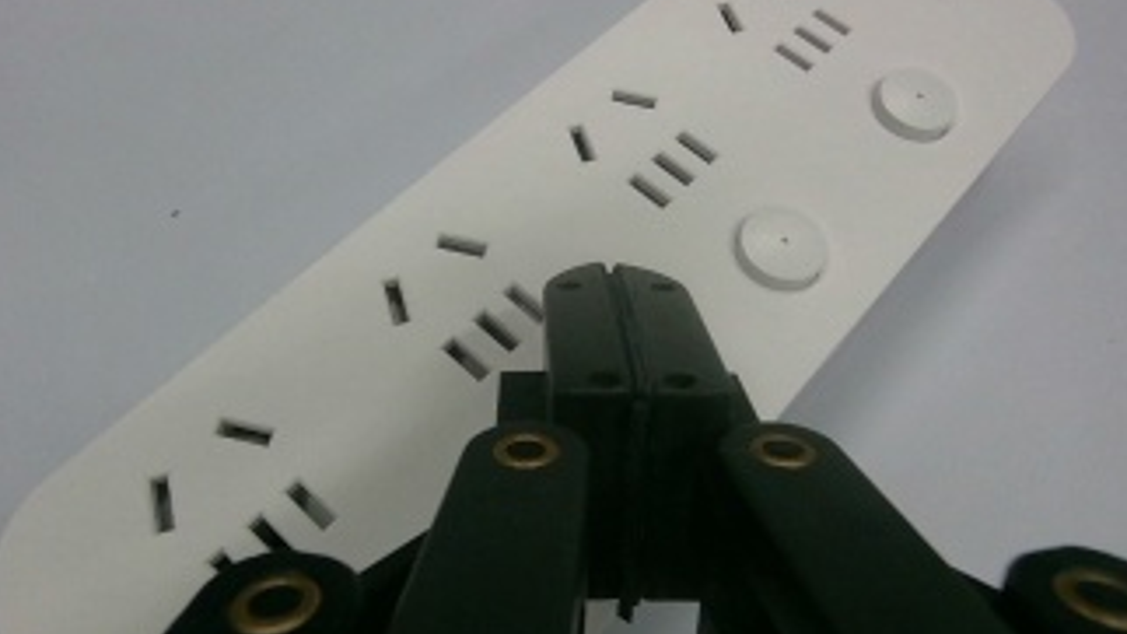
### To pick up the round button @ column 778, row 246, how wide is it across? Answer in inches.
0.6 in

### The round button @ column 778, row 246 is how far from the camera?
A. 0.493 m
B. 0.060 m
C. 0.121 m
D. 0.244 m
C.

